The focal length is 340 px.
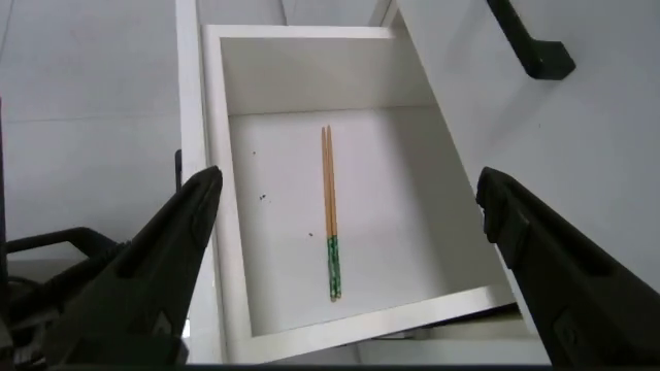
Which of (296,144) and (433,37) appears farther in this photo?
(296,144)

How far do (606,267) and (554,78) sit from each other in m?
0.154

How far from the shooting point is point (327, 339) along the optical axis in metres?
0.248

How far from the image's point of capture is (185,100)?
267mm

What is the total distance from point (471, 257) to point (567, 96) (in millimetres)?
295

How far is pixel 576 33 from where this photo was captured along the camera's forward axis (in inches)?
7.11

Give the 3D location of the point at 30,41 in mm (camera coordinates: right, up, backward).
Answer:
(-808, 397, -907)

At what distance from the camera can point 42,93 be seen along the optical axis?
848 millimetres

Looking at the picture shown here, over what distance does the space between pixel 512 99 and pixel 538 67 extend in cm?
4.3

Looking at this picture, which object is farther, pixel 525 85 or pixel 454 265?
pixel 454 265

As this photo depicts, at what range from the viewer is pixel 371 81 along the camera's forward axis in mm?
457

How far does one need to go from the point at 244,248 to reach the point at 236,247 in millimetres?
142

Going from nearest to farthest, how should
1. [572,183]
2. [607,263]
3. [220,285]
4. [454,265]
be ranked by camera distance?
[607,263], [572,183], [220,285], [454,265]

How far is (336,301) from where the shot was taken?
0.389 m

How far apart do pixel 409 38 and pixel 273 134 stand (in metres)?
0.215

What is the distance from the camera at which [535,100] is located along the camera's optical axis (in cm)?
20.9

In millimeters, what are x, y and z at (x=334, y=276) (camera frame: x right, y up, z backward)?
(10, -108, -398)

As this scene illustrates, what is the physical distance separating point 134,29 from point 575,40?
1109 millimetres

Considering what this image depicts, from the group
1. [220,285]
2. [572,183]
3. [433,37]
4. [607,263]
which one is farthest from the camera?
[433,37]

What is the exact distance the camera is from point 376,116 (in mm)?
511

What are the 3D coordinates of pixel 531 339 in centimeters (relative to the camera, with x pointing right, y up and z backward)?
(14.6, -10.9, -23.4)

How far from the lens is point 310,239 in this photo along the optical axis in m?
0.414

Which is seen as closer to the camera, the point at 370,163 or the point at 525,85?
the point at 525,85
